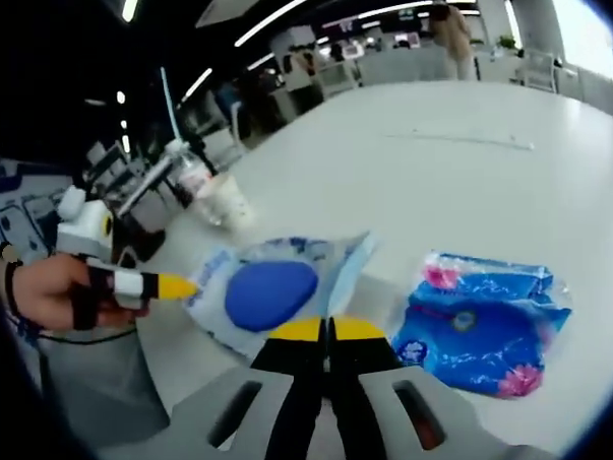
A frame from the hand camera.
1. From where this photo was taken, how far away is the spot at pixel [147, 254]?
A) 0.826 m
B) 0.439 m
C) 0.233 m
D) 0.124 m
B
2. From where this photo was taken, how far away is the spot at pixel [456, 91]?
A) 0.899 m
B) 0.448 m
B
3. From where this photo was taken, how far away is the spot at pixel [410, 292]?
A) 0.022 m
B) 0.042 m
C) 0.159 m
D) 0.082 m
C
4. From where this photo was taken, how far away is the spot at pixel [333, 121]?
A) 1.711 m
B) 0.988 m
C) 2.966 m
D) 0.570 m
D
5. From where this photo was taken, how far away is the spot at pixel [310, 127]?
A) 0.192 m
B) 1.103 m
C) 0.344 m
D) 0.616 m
D
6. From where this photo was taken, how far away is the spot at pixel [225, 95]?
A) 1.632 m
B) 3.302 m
B
